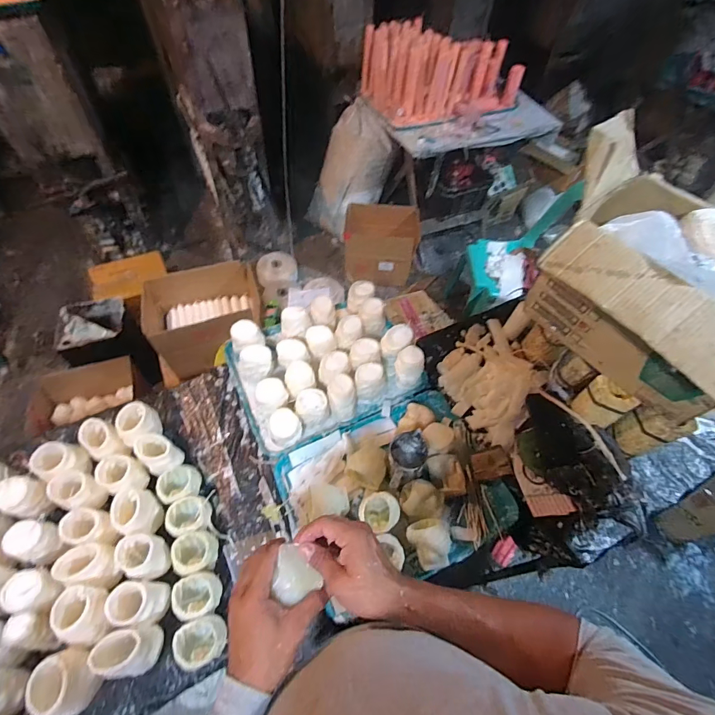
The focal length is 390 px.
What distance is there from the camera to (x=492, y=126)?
166.0 centimetres

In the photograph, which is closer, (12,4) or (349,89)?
(12,4)

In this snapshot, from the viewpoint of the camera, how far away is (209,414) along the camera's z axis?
90.6 cm

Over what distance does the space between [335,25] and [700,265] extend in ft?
5.845

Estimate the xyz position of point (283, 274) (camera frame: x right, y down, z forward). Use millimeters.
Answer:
(-368, -413, 1931)

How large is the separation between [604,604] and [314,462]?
4.117 feet

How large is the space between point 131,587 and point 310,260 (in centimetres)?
176.2

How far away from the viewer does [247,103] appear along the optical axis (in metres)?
1.528

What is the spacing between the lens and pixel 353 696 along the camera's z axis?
32.1 cm

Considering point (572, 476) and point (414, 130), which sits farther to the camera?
point (414, 130)

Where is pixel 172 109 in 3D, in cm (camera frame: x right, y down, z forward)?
(-101.2, -136.3, 213.8)

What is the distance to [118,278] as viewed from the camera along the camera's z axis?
1.817 m

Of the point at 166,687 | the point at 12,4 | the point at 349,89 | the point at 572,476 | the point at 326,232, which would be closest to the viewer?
the point at 166,687

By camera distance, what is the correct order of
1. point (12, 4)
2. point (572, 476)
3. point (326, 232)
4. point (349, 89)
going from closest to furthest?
1. point (572, 476)
2. point (12, 4)
3. point (349, 89)
4. point (326, 232)

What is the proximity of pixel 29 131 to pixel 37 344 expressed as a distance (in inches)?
34.99

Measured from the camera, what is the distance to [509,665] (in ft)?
1.298

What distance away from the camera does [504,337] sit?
1009 mm

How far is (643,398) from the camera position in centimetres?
76.0

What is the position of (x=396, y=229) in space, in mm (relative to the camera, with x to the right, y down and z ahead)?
(190, -621, 1864)

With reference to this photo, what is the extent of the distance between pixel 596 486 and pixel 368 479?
1.534 ft

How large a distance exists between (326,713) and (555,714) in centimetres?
18.2

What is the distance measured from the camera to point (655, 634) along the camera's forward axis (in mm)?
1315

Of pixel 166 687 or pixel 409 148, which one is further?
pixel 409 148
